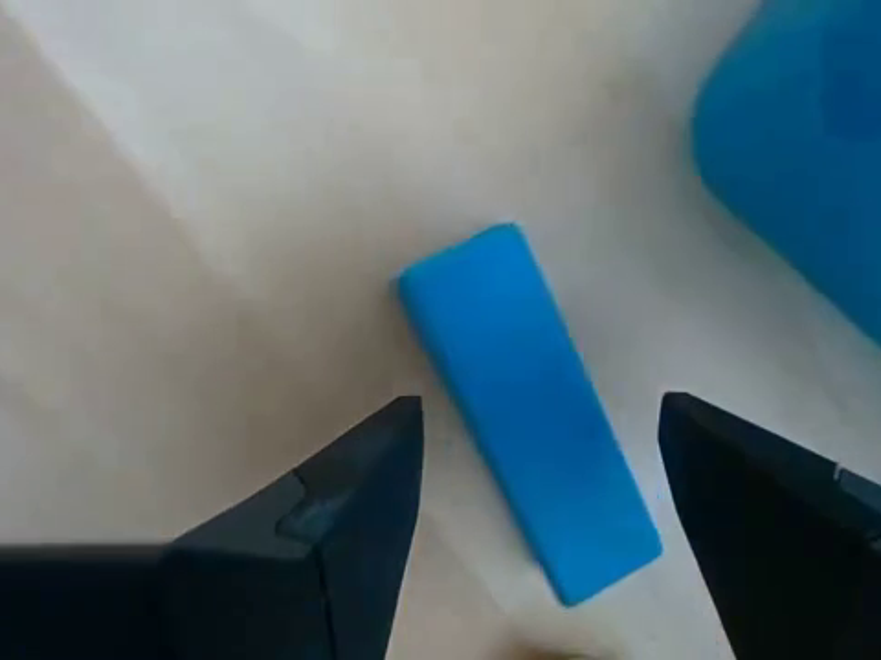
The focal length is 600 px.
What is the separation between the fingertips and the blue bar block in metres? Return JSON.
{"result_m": 0.012}
